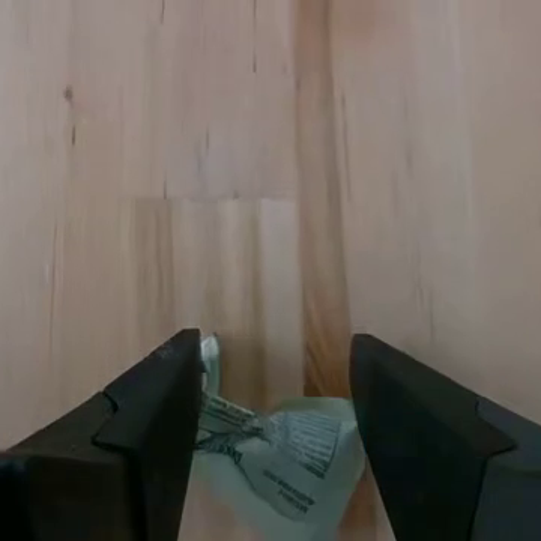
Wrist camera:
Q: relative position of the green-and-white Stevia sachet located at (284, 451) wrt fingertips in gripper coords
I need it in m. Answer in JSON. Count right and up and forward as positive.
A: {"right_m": 0.001, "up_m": -0.022, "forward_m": -0.005}
